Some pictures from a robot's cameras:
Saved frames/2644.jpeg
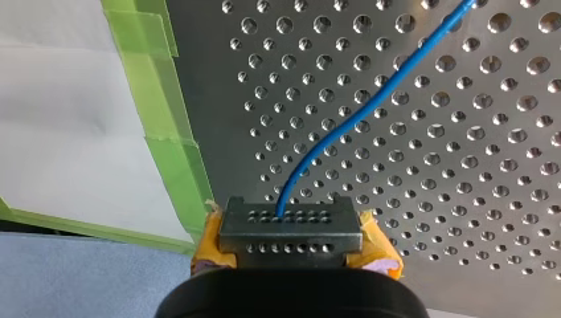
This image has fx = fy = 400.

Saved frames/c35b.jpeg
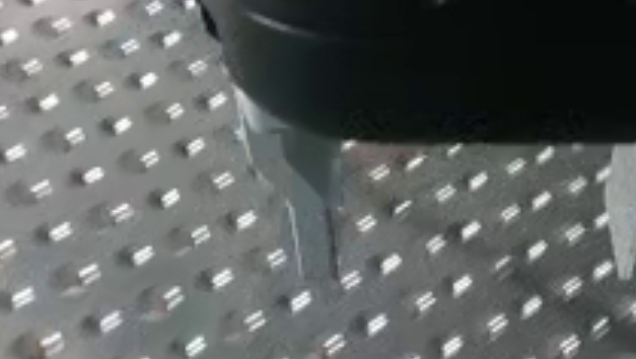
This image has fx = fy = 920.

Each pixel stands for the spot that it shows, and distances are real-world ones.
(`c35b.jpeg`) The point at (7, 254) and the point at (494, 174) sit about fourteen centimetres from each other.
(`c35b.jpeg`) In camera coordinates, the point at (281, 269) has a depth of twenty-four centimetres.
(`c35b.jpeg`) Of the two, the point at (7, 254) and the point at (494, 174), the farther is the point at (494, 174).
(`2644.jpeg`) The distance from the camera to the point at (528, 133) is twenty-one centimetres.
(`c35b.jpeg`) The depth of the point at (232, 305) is twenty-three centimetres.
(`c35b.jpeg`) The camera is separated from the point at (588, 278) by twenty-five centimetres.
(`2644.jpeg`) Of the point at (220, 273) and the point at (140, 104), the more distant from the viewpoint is the point at (140, 104).
